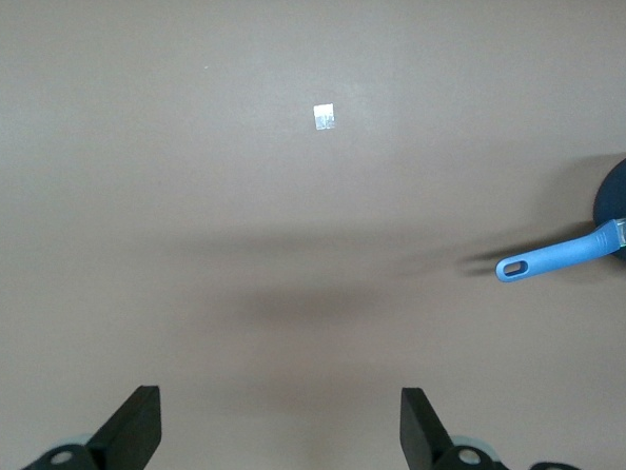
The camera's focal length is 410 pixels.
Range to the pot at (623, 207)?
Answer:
Depth: 50.0cm.
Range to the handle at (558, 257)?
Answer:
Depth: 46.6cm.
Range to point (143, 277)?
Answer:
Depth: 56.9cm.
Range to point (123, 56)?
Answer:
Depth: 51.4cm.
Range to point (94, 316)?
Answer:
Depth: 58.1cm.
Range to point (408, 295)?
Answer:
Depth: 57.4cm.
